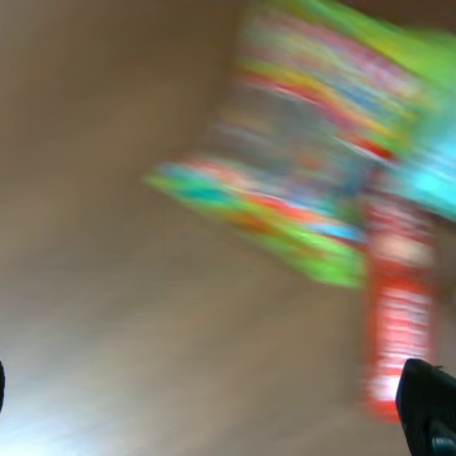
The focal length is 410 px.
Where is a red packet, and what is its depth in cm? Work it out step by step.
Pixel: (402, 259)
Endpoints: (368, 303), (434, 303)
Apparent size = 434 − 368 = 66 px
True size ≈ 3.8 cm
Depth = focal length × true size / apparent size = 410 × 3.8 / 66 = 23.6 cm
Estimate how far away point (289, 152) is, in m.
0.279
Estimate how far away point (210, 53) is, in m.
0.306
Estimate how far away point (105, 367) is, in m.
0.278
